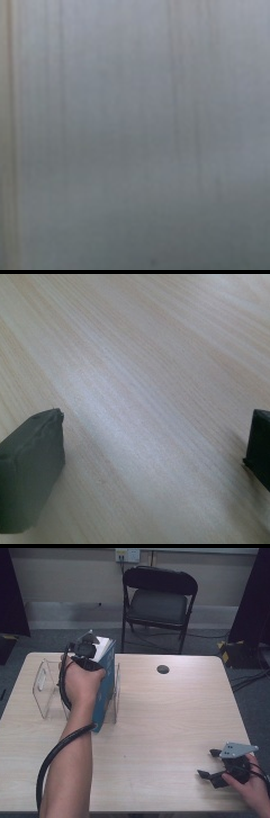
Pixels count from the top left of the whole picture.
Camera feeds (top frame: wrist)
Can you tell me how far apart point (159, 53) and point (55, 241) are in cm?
2.4

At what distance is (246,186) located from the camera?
2.44 inches

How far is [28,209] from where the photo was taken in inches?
2.39

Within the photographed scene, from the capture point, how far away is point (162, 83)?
6.2 centimetres

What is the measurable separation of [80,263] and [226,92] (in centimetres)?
2.6

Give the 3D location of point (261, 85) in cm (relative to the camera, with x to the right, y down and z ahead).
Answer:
(1.4, -0.6, 6.3)

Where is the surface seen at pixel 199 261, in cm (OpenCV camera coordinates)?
(0.7, 1.4, 6.1)

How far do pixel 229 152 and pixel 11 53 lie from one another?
2.7 cm

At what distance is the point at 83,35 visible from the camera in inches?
2.41

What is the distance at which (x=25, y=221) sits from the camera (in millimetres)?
61

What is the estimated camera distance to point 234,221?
0.203ft

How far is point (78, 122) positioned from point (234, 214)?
20 millimetres

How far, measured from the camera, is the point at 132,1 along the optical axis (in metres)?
0.062

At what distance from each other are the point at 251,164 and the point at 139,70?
0.054 ft

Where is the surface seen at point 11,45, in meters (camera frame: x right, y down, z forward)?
(-0.014, -0.010, 0.061)

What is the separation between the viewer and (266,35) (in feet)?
0.206

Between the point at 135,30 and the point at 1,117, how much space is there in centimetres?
1.8

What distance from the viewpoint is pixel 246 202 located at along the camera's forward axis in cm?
6.2
